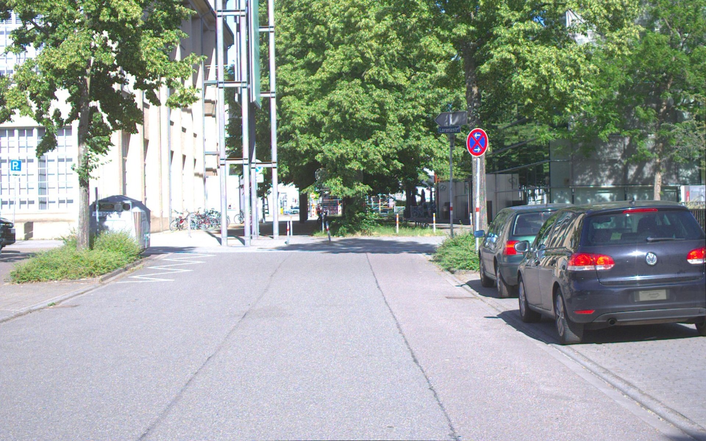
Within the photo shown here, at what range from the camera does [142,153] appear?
58492 mm

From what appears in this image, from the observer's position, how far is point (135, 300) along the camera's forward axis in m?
21.3

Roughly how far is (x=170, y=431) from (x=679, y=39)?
3776 centimetres

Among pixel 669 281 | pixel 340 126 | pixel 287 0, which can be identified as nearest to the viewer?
pixel 669 281

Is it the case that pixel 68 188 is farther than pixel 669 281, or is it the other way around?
pixel 68 188

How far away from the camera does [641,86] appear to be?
154ft

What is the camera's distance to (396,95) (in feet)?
157

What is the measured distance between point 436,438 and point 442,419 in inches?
24.6

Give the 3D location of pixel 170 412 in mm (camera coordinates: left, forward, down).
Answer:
(1340, 9350, 1447)

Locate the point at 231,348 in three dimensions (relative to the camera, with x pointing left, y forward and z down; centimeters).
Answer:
(128, 1351, 142)

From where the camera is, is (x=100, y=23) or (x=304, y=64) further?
(x=304, y=64)

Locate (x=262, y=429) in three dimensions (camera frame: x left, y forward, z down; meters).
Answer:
(0.60, 8.56, 1.44)

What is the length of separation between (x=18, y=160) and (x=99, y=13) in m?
27.5

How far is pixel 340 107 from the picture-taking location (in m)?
49.8

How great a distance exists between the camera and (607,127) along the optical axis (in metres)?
49.2

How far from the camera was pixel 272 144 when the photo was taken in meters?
53.7

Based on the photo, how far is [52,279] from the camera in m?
25.6

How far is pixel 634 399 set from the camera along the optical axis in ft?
33.1

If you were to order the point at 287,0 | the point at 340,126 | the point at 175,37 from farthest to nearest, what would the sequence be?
the point at 287,0
the point at 340,126
the point at 175,37

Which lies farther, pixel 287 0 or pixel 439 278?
pixel 287 0

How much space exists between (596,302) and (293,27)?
133 feet

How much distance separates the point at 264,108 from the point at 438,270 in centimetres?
2418

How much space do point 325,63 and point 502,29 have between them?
22219mm
